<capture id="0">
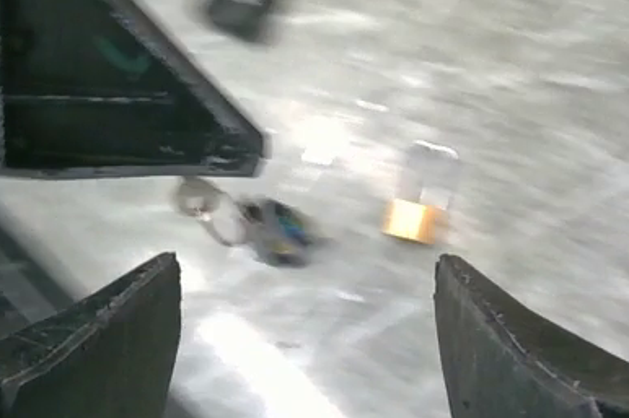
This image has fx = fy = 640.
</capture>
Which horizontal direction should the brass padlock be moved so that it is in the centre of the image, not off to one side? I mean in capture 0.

left

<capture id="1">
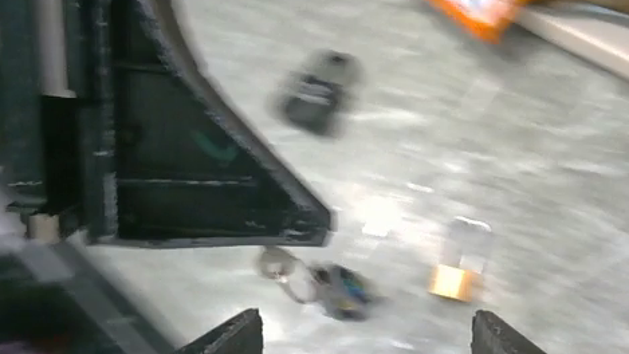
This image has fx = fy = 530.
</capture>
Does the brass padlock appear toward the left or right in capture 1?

right

